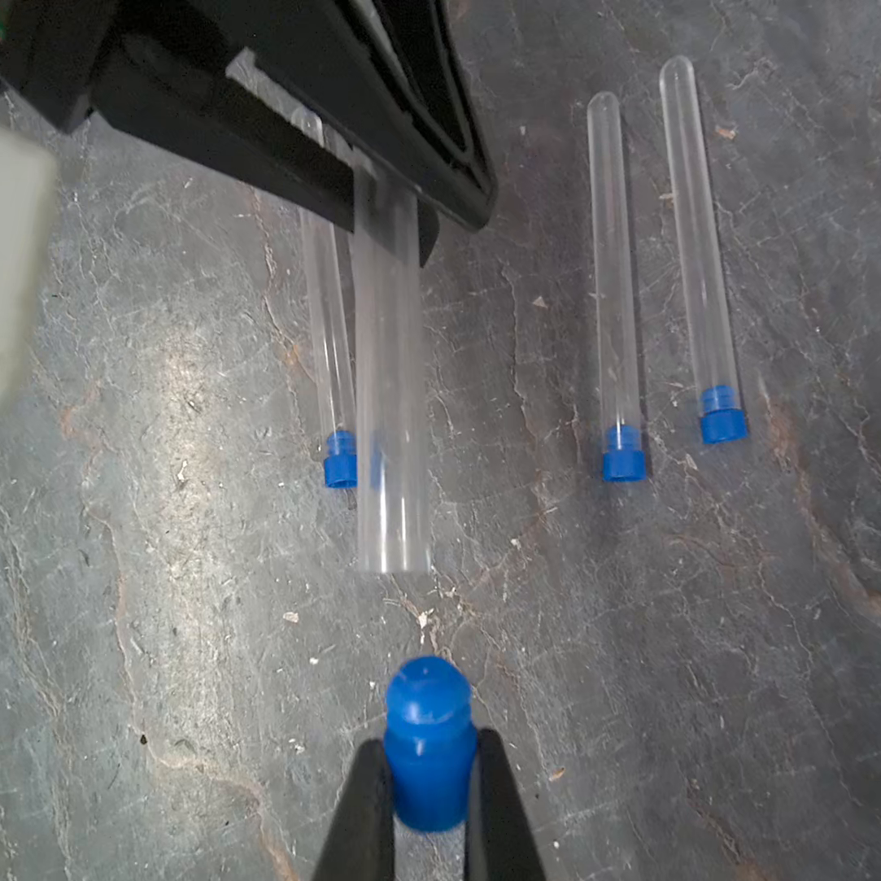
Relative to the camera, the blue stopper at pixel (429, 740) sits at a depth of 8.6 cm.
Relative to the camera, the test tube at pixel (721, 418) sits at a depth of 21.8 cm.
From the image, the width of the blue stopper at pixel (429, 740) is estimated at 1.5 cm.
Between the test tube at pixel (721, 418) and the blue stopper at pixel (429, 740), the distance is 18.9 cm.
